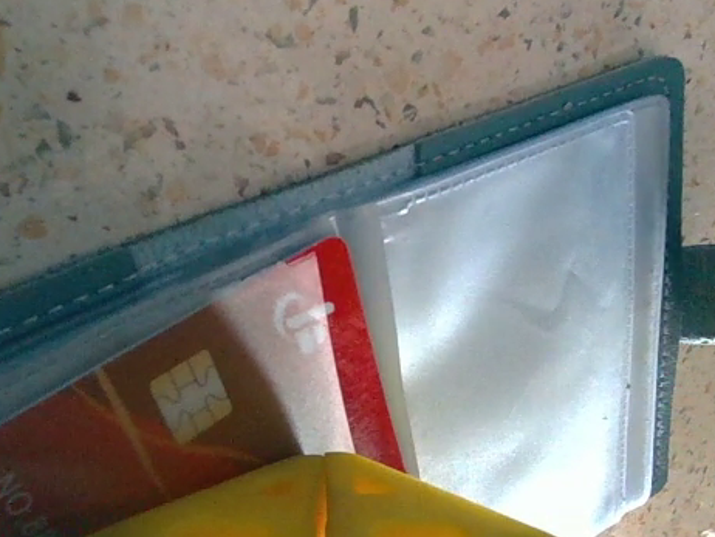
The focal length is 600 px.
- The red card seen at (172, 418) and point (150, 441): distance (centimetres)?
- About 0.4 cm.
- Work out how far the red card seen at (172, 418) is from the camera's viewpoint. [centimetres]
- About 7.7 cm.
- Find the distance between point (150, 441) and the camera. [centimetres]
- About 7.6 cm.
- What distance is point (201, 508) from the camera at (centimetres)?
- About 7.1 cm.
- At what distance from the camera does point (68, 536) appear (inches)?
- About 2.9 in.
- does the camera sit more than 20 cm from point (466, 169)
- Nope.
